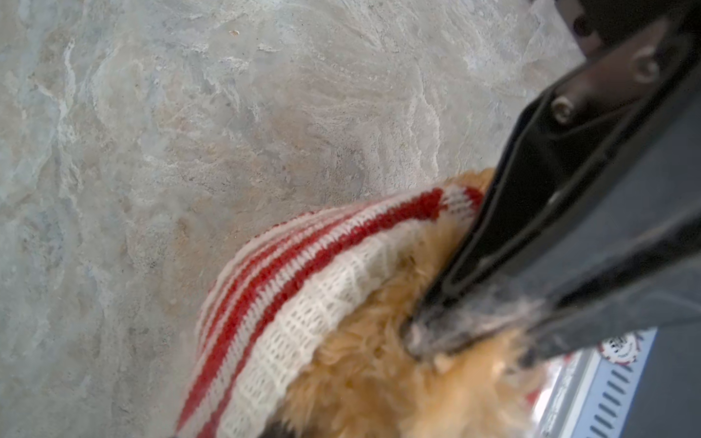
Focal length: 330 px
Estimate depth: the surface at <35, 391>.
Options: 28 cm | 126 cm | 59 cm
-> 28 cm
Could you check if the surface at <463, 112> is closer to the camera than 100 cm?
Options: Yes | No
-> Yes
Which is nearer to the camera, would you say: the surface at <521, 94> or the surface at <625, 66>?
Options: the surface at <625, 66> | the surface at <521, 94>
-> the surface at <625, 66>
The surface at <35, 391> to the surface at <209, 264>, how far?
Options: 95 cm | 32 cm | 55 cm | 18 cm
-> 18 cm
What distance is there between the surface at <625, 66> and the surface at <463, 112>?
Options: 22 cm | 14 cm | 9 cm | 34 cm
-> 34 cm
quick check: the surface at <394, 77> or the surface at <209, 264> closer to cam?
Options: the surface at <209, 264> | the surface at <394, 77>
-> the surface at <209, 264>
